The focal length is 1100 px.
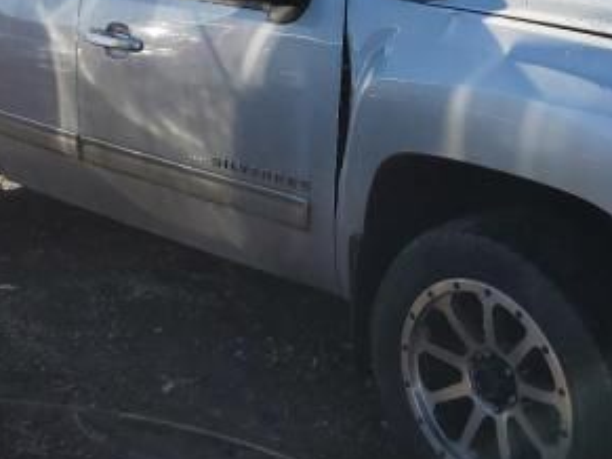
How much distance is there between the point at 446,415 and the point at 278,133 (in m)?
0.95

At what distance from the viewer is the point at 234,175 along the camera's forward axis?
3.48m

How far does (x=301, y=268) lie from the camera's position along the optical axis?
3.45 meters

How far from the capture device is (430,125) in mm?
2790

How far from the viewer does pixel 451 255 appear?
2.82 metres

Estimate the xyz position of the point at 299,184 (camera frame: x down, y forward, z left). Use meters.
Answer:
(-0.13, 3.29, 0.02)

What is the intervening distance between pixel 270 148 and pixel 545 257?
101 centimetres

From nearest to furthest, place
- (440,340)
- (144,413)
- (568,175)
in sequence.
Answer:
1. (568,175)
2. (440,340)
3. (144,413)

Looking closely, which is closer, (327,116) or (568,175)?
(568,175)

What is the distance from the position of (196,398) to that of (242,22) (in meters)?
1.31

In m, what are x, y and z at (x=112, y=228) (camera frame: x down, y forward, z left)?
(-0.01, 5.64, 0.96)

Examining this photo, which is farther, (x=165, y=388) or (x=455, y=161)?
(x=165, y=388)

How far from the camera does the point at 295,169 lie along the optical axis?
3.29 meters

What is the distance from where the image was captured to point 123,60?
3758 mm

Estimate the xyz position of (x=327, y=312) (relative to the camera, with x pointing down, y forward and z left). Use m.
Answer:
(0.33, 4.49, -0.09)

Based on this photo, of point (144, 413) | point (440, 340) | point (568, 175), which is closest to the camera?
point (568, 175)

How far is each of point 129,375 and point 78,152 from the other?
828mm

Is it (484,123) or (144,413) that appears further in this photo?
(144,413)

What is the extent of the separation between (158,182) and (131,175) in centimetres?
17

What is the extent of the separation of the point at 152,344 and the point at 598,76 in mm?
2324

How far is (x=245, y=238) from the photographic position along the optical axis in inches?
142

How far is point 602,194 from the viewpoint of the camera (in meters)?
2.43

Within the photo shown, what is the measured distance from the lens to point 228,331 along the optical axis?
437 centimetres
